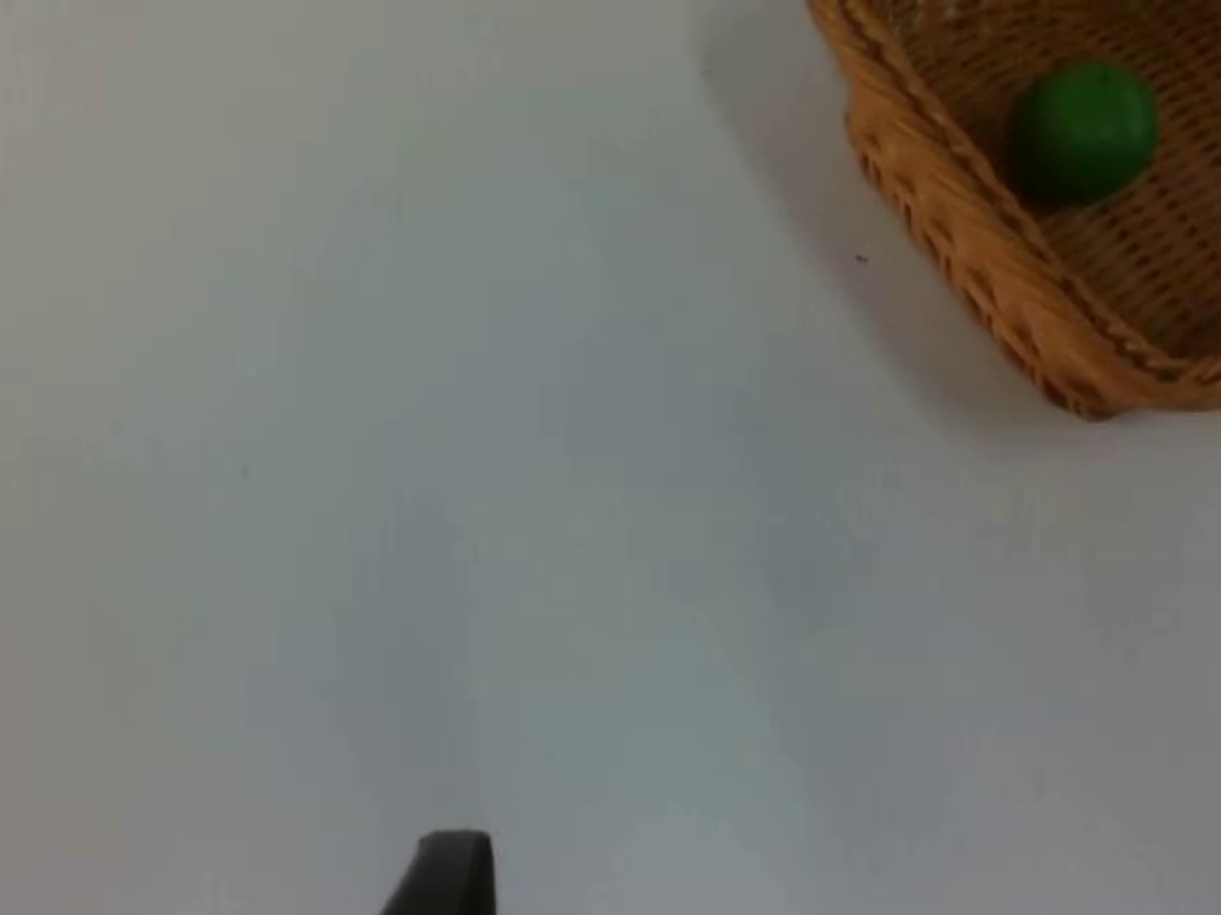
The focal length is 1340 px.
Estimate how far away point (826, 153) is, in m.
0.46
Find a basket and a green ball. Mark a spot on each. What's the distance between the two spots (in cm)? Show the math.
Basket: pixel (959, 219), depth: about 39.3 cm
Green ball: pixel (1084, 132), depth: about 40.5 cm
Gap across the image: about 5.0 cm
Depth gap = 40.5 - 39.3 = 1.2 cm
Total distance = sqrt(gap across the image^2 + depth gap^2) = sqrt(5.0^2 + 1.2^2) = 5.1 cm
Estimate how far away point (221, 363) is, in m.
0.41
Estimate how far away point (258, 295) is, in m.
0.42
